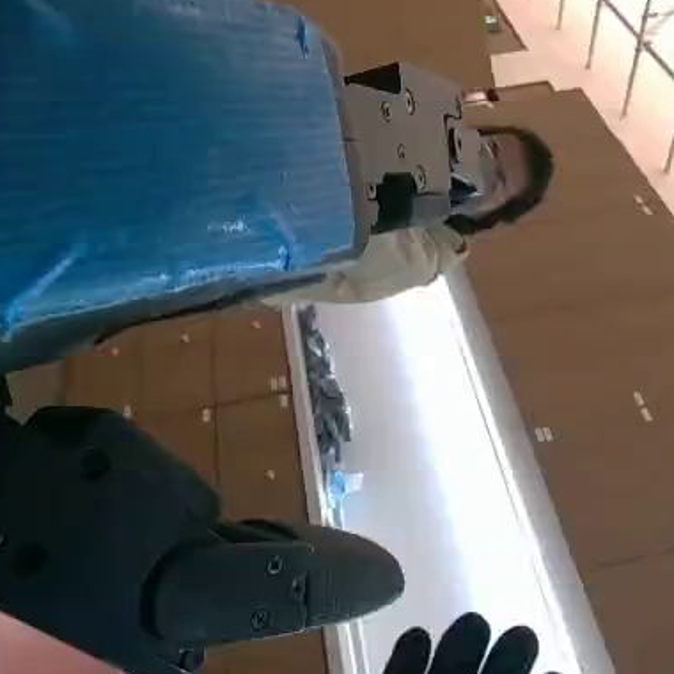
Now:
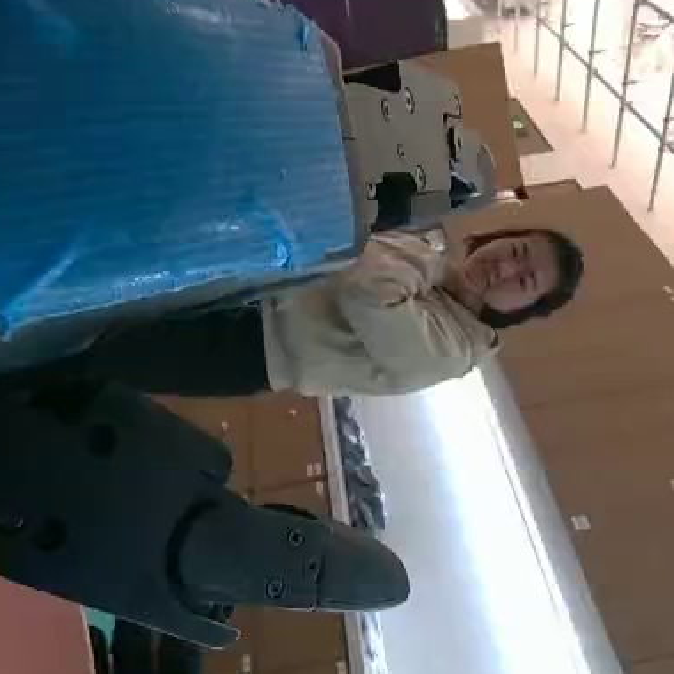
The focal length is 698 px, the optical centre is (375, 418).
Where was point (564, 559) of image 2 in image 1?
[527, 470]
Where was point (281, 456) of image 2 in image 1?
[244, 369]
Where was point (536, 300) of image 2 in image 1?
[504, 203]
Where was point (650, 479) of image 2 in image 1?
[613, 391]
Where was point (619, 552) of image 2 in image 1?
[581, 463]
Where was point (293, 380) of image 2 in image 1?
hidden
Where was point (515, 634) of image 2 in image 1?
[477, 542]
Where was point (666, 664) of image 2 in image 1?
[621, 568]
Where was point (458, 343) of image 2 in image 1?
[423, 250]
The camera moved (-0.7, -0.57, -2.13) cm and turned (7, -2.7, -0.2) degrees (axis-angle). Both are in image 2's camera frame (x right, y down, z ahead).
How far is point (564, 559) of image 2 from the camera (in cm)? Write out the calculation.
In image 1: (527, 470)
Lens distortion: small
With the camera's turn undone = (527, 470) rotated by (-7, 2.7, 0.2) degrees = (564, 559)
Disparity in x = 564 - 564 = 0 px, too small to triangulate
Depth by eye ~ 210.8 cm
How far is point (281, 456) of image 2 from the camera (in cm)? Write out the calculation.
In image 1: (244, 369)
Lens distortion: small
With the camera's turn undone = (244, 369) rotated by (-7, 2.7, 0.2) degrees = (278, 454)
Disparity in x = 278 - 281 = -3 px, too small to triangulate
Depth by eye ~ 251.2 cm
